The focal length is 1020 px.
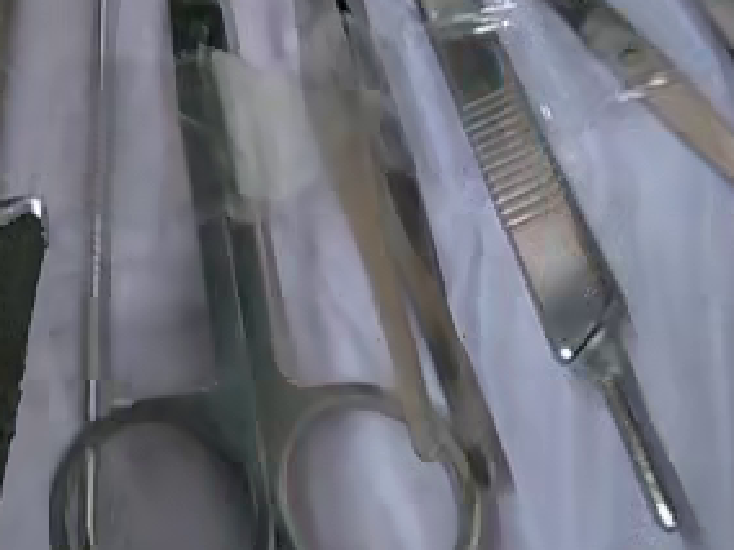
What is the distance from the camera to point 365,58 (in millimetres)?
158

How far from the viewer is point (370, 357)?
13.2 cm

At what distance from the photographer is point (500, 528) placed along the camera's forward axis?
0.120 metres

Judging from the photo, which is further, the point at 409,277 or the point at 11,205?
the point at 409,277

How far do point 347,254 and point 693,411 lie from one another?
48mm

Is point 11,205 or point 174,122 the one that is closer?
point 11,205

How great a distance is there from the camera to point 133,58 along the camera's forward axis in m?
0.165

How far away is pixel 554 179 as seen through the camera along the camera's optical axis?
13.9cm

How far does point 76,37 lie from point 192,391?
72 mm

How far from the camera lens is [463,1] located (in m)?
0.157

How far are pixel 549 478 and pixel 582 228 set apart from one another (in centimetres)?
3.3

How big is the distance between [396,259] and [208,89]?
1.84 inches

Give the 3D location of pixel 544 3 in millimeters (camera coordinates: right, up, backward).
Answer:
(27, 42, -154)

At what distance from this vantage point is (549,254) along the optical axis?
0.135 metres

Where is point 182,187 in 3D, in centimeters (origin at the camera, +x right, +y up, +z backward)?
(-2.7, 1.3, -14.9)

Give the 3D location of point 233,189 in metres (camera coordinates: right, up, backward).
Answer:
(-0.020, 0.013, -0.149)

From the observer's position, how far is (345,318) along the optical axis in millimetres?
135

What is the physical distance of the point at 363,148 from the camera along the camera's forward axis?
0.149 meters

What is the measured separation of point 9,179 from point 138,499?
5.4cm

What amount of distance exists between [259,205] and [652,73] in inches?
2.30

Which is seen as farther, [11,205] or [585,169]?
[585,169]
